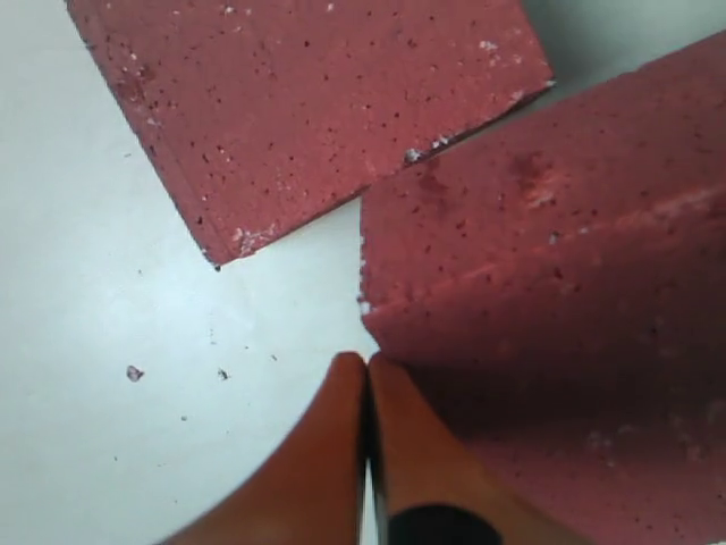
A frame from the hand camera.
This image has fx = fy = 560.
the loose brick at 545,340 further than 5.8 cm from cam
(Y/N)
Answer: Y
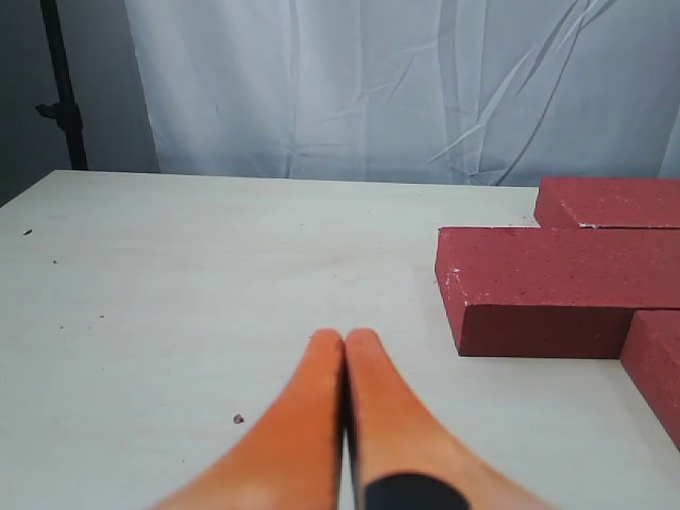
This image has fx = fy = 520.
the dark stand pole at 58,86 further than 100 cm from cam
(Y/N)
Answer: N
